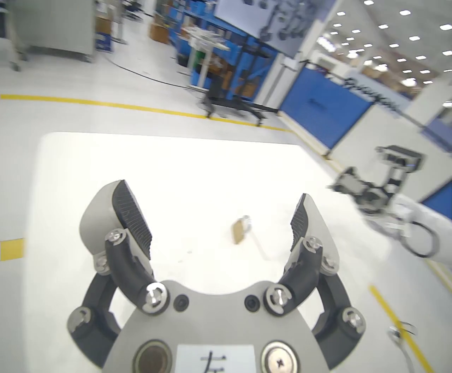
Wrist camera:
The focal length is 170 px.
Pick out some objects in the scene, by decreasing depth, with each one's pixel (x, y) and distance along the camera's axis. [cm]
- cardboard box: [158, 33], 446.6 cm
- blue box: [173, 13], 445.1 cm
- blue box: [194, 5], 362.7 cm
- cardboard box: [386, 78], 352.8 cm
- blue box: [201, 6], 333.8 cm
- cardboard box: [249, 89], 306.2 cm
- cardboard box: [227, 76], 290.6 cm
- blue box: [103, 42], 266.4 cm
- black monitor stand: [215, 95], 266.2 cm
- white small table: [200, 39], 257.5 cm
- cardboard box: [103, 25], 249.8 cm
- large display screen: [283, 25], 202.0 cm
- white small table: [218, 214], 38.8 cm
- brown cardboard tag: [238, 231], 34.5 cm

